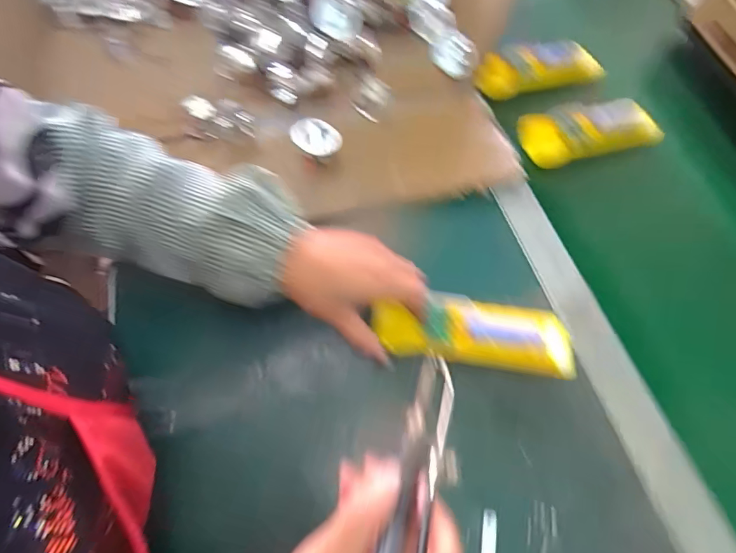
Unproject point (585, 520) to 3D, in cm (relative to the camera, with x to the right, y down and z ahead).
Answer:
(16.3, 18.3, 33.9)

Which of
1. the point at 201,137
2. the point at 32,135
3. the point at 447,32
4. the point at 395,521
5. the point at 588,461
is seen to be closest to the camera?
the point at 395,521

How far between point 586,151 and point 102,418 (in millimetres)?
534

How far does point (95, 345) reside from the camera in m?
0.29

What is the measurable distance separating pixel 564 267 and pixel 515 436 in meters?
0.17

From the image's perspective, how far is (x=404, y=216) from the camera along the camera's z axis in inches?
19.76

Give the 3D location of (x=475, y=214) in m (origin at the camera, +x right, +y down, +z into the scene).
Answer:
(0.113, -0.065, 0.476)

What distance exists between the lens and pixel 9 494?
216mm

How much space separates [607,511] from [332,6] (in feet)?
1.92

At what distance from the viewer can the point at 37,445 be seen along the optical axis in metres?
0.23

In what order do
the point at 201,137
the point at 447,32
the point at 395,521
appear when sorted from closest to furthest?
the point at 395,521, the point at 201,137, the point at 447,32

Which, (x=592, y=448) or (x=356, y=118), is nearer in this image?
(x=592, y=448)

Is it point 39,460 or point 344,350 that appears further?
point 344,350

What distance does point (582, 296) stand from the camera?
0.43m

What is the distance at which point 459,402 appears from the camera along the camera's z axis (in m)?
0.40

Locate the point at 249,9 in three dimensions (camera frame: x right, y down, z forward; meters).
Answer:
(-0.145, -0.327, 0.556)

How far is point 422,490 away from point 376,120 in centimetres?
42.7

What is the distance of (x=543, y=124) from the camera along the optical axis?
0.52 meters

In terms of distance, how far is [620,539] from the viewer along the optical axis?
328 millimetres

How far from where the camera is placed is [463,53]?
1.817 ft

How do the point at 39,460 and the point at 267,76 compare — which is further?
the point at 267,76

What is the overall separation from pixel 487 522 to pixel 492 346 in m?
0.13

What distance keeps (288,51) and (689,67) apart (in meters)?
0.60
